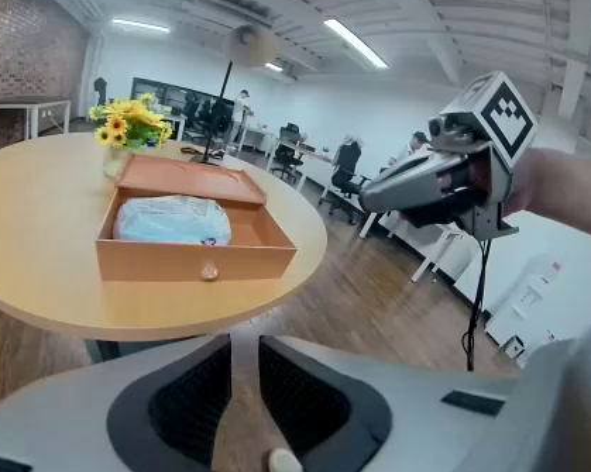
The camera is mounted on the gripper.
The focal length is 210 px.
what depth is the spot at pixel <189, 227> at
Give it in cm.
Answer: 26.3
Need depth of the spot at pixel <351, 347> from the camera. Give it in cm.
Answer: 118.6
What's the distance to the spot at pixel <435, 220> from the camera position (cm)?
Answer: 21.1
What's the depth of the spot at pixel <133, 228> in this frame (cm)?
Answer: 21.6
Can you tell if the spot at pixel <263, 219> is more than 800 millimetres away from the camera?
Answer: No
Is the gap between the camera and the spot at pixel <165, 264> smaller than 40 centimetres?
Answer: Yes
